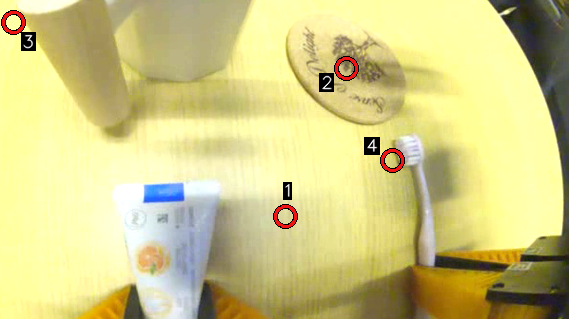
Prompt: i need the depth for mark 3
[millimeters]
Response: About 146 mm

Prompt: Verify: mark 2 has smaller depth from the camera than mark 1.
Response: No

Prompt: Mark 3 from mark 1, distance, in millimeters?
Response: About 265 mm

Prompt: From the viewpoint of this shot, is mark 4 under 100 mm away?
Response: No

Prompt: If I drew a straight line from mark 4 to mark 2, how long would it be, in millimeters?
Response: About 82 mm

